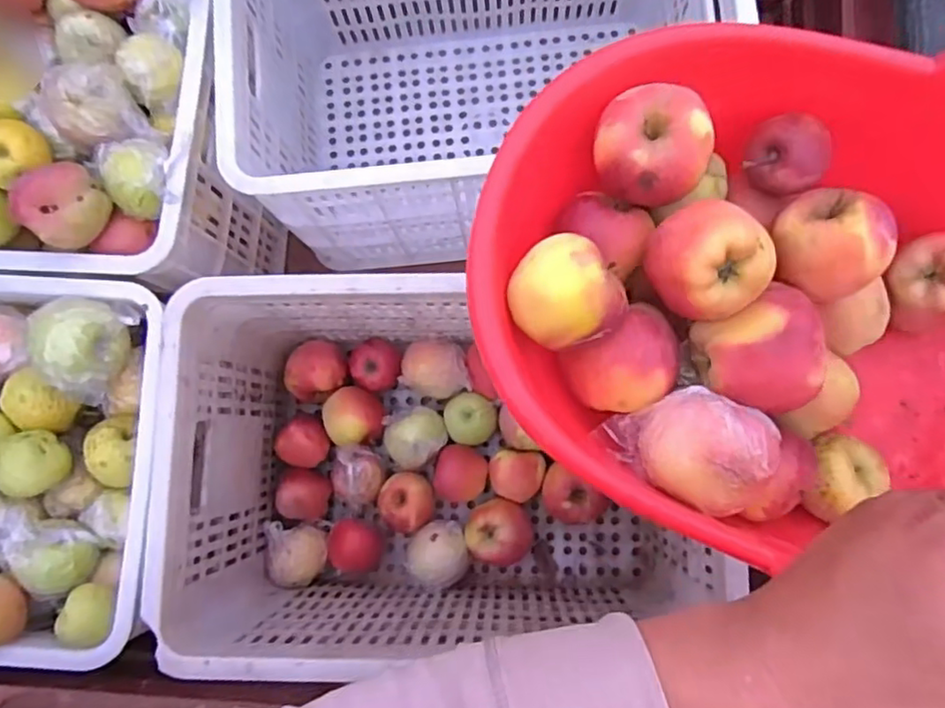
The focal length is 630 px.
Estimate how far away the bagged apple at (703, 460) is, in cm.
42.0
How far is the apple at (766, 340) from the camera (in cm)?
43.6
